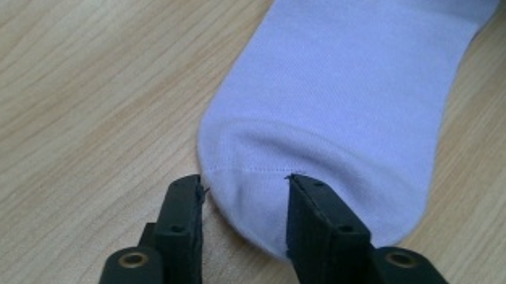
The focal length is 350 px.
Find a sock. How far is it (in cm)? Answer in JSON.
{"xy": [325, 107], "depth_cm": 13.2}
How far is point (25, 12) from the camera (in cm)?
14.3
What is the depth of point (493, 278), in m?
0.116
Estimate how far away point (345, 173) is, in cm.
12.0
